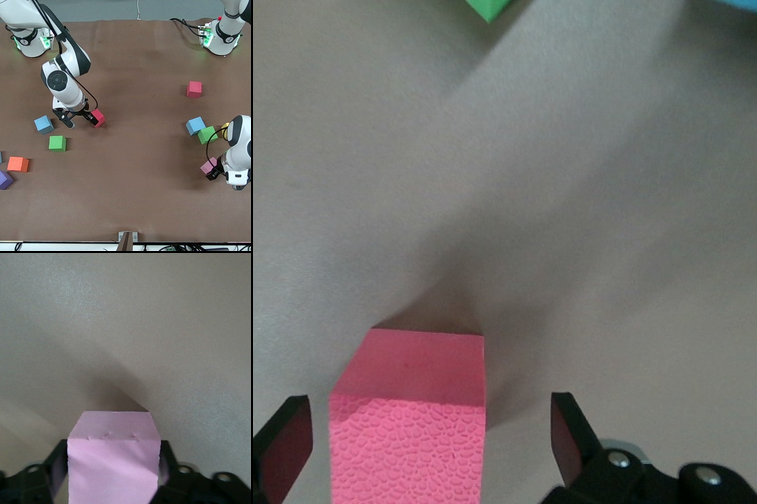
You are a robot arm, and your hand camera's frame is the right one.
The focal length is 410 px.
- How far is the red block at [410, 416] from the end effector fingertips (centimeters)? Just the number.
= 2.2
